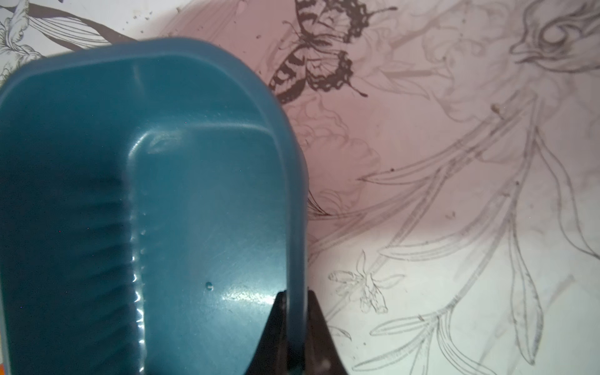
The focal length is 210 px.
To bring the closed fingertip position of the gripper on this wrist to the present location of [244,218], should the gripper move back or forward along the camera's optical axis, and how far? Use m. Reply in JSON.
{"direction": "forward", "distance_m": 0.043}

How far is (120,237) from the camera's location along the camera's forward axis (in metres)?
0.154

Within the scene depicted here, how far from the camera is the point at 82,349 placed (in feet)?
0.441

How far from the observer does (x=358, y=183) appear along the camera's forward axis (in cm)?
13.4

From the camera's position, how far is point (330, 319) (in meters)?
0.149

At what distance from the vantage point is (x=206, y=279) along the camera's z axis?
151 millimetres

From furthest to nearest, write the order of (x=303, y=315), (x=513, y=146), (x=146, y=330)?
(x=146, y=330), (x=513, y=146), (x=303, y=315)

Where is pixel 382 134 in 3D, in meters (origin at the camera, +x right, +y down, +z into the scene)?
(0.053, -0.028, 0.128)

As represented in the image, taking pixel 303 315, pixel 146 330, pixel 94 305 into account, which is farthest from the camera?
pixel 146 330

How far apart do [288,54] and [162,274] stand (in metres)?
0.174

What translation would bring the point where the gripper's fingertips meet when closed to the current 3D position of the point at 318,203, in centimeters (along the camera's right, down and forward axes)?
(1.5, -3.8, 4.8)

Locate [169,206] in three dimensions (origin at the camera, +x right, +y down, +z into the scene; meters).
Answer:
(-0.089, 0.015, 0.150)

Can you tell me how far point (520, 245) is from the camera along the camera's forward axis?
0.114m

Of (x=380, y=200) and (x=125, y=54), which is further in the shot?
(x=380, y=200)

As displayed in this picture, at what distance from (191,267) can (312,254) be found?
89mm

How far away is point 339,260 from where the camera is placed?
0.143 metres

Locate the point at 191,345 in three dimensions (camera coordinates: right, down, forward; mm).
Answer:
(-79, 115, 161)

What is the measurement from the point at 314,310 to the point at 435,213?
9.2cm

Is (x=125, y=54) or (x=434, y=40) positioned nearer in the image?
(x=125, y=54)

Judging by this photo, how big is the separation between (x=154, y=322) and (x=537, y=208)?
0.259 meters

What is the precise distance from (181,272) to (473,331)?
19.4 centimetres

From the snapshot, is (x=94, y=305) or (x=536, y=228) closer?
(x=536, y=228)

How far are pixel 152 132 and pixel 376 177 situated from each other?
15.1 cm

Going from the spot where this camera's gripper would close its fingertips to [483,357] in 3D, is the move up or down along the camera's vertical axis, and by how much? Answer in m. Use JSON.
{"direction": "down", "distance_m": 0.045}

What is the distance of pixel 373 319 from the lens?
14.0 cm

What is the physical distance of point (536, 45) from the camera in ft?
0.340

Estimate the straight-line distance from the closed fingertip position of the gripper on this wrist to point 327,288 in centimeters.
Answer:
5.9
